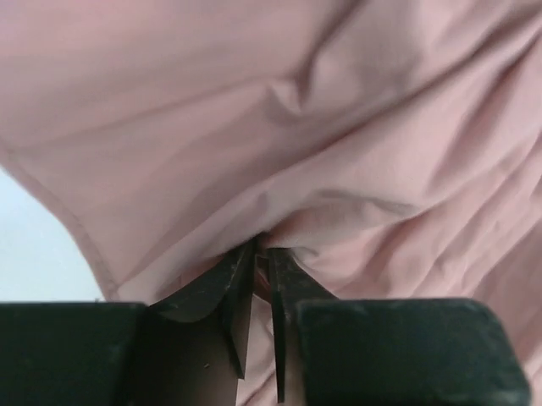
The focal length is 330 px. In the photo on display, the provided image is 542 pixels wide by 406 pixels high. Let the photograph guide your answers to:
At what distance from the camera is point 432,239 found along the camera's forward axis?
0.506 feet

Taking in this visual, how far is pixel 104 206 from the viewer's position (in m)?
0.118

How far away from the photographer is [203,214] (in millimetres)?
127

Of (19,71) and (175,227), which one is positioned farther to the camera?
(175,227)

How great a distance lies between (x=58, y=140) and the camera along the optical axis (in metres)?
0.106

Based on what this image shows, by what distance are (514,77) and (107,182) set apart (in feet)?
0.540

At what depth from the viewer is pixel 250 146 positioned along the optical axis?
4.86 inches

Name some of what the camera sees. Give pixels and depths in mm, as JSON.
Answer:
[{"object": "pink cloth", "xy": [296, 127], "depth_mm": 124}]

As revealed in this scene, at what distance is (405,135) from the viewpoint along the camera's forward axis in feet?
0.415

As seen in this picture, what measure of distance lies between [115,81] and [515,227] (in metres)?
0.198

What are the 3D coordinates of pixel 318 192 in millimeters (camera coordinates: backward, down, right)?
(-124, -6, 17)

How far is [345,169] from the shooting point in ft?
0.402

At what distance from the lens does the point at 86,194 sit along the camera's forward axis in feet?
0.375

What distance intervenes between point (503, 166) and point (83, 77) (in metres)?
0.178

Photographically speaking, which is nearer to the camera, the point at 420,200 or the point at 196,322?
the point at 196,322

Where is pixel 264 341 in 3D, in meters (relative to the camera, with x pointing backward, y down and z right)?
(-0.146, 0.059, -0.004)

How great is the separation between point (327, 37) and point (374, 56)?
0.73 inches

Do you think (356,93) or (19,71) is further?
(356,93)
